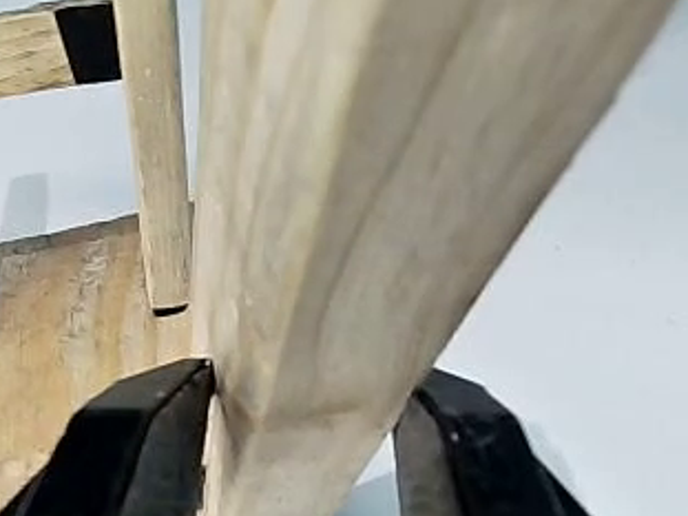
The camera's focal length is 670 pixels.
how far apart point (255,468) and point (36,176)
(A) 66.8 cm
(B) 35.1 cm
B
Distance of point (481,477) relative to point (248,490)?
(A) 1.1 cm
(B) 4.3 cm
(C) 2.2 cm
B
At what distance from the camera does point (452,448) appear?
(A) 6.6 cm
(B) 9.2 cm
(C) 18.2 cm
(D) 13.0 cm
A
What's the camera-distance offset of point (36,176) beyond point (470,25)?
(A) 62.2 cm
(B) 18.6 cm
(C) 34.0 cm
(D) 10.2 cm
C
What's the range from the camera to point (481,477)?
(A) 14.9 cm
(B) 9.6 cm
(C) 6.3 cm
(D) 22.9 cm
C
Tell me how far into the scene point (248,490) sits, measured from the camera.
(A) 23.1 cm
(B) 36.2 cm
(C) 9.4 cm
(D) 14.7 cm
C
depth from camera for point (222,379)
(A) 4.7 cm
(B) 8.9 cm
B
please estimate depth for point (255,468)
(A) 31.3 cm
(B) 16.5 cm
(C) 8.7 cm
C
